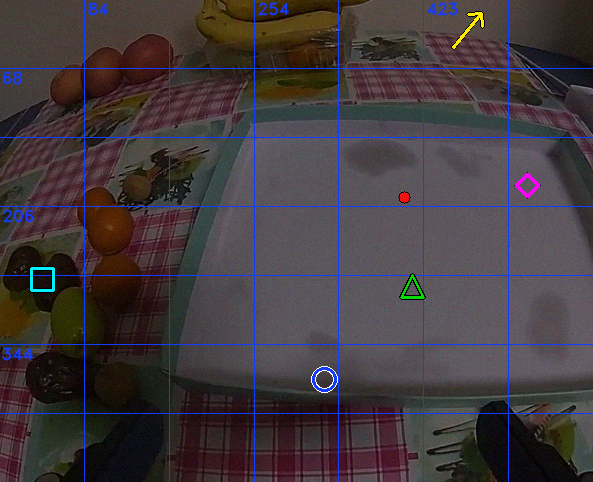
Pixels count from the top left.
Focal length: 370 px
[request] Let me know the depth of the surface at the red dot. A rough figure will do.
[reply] 26 centimetres.
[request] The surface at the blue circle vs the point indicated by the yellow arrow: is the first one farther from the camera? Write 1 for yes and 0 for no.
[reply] 0
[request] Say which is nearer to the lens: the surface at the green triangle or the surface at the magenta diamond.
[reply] The surface at the green triangle.
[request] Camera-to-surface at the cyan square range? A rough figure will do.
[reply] 23 centimetres.
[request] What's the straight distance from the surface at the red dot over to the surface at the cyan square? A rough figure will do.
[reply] 27 centimetres.
